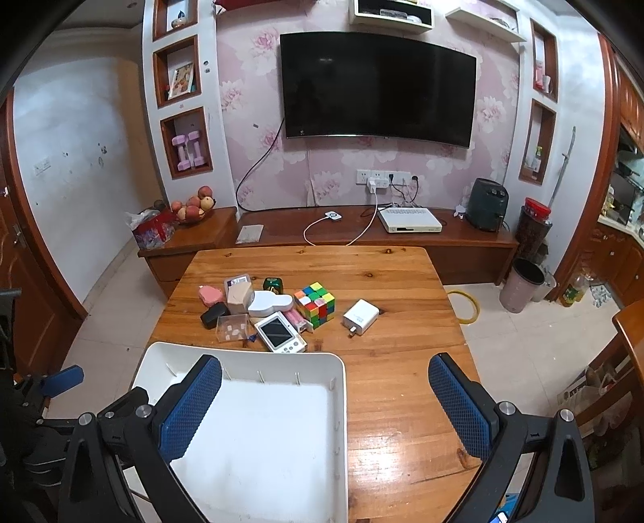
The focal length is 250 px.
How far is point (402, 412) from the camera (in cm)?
32.9
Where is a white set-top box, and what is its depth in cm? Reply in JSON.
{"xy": [409, 226], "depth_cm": 121.3}
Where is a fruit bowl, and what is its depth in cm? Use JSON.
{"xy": [192, 209], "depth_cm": 109.7}
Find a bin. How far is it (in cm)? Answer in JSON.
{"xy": [522, 285], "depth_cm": 111.8}
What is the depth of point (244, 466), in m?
0.266
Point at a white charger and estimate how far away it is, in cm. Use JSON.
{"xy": [361, 317], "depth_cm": 44.1}
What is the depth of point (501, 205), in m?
1.145
